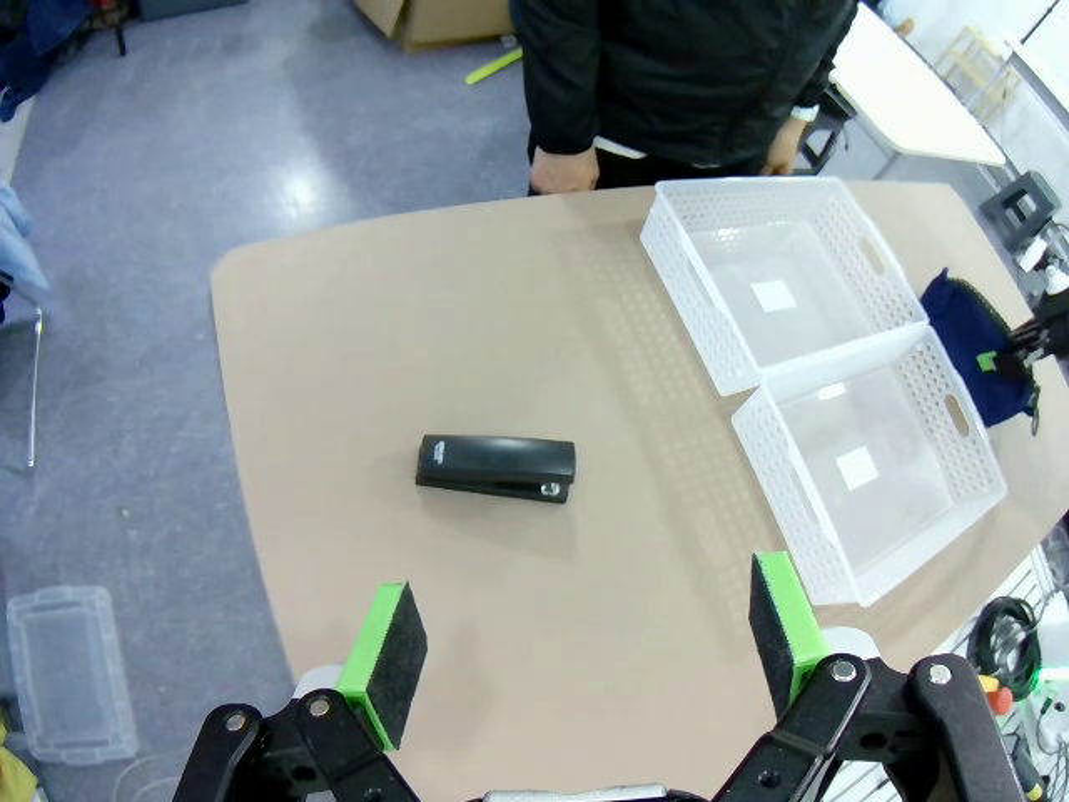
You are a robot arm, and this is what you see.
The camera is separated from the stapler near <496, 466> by 42.7 cm.
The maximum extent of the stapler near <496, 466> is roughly 11.3 cm.
